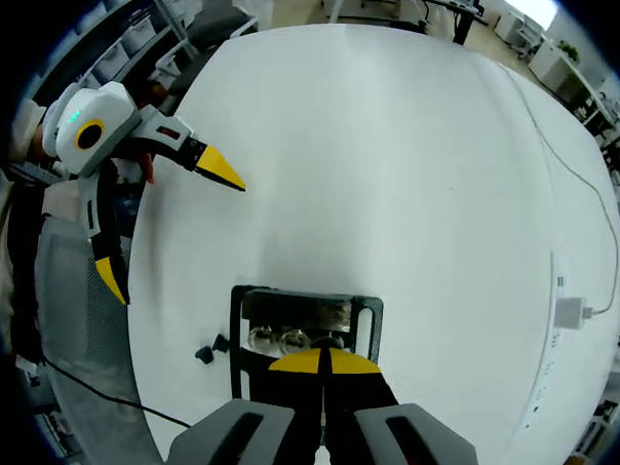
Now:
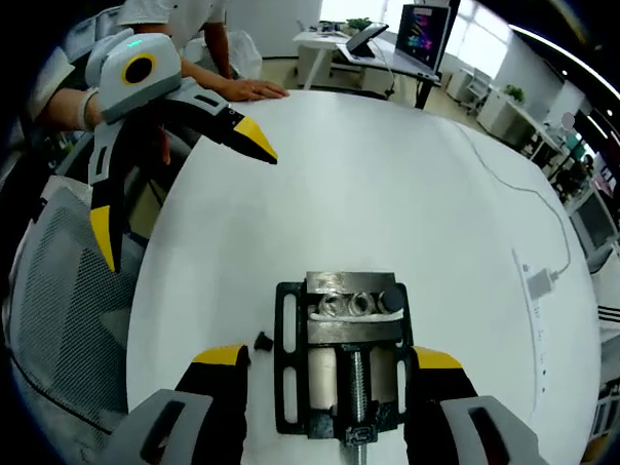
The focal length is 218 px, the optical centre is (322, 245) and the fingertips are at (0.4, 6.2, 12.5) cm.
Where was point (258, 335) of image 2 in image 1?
[216, 337]
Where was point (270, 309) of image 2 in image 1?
[227, 312]
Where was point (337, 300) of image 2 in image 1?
[268, 336]
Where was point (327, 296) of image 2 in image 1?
[258, 330]
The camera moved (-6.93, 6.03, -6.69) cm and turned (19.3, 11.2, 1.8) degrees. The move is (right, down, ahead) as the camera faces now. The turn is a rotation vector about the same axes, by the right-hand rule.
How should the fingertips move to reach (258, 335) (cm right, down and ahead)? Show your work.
Same point in image 1: (216, 337)
Lens distortion: too large to triangulate
Depth: about 18.7 cm
Right of the camera: about -6.1 cm
Down from the camera: about 8.5 cm
From the fingertips = (right, down, depth) - fingertips = (-6.1, 8.5, 18.7) - (0.4, 6.2, 12.5) = (-6.5, 2.3, 6.2) cm
Between the fingers? no
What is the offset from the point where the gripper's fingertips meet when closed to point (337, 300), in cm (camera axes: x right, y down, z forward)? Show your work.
Same point in image 1: (268, 336)
Lens distortion: small
With the camera's turn undone = (268, 336) rotated by (-19.3, -11.2, -1.8) degrees = (204, 458)
Disparity in y = 458 - 300 = 158 px
Pixels from centre = 458 - 245 = 213 px
Depth = (focal length * move down - pixels from centre * move ahead) / disparity = (218 * 6.03 - 213 * (-6.69)) / 158 = (1314.54 - (-1424.97)) / 158 = 2739.51 / 158 = 17.3 cm
Right of the camera = (x - centre x) * depth / focal length = (337 - 322) * 17.3 / 218 = 1.2 cm
Down from the camera = (y - centre y) * depth / focal length = (300 - 245) * 17.3 / 218 = 4.4 cm
From the fingertips = (right, down, depth) - fingertips = (1.2, 4.4, 17.3) - (0.4, 6.2, 12.5) = (0.8, -1.8, 4.8) cm
Between the fingers? no
